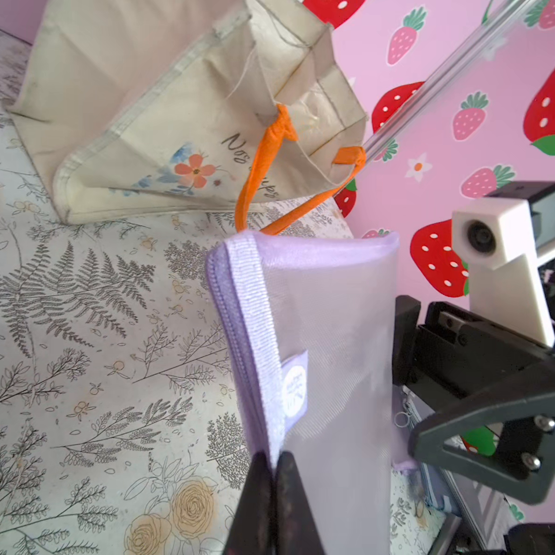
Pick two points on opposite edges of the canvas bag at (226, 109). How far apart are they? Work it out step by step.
Real size ≈ 39.3 cm
Edges: (10, 109), (362, 109)
Apparent size = 362 - 10 = 352 px
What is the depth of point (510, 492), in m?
0.163
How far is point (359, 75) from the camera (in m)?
0.672
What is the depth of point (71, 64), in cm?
29.2
